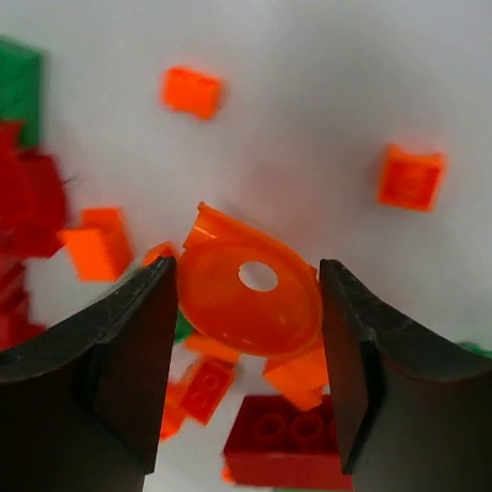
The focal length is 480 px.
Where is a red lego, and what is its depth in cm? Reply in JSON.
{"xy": [281, 447], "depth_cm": 18.3}
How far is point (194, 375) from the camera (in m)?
0.198
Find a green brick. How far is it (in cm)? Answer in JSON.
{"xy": [12, 63], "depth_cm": 14.1}
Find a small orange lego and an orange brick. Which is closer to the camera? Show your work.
Small orange lego: pixel (408, 176), depth ~ 13.4 cm
Orange brick: pixel (97, 246), depth ~ 16.6 cm
Comparison: 13.4 < 16.6
Answer: small orange lego
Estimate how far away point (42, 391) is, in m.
0.061
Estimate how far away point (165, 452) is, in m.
0.255
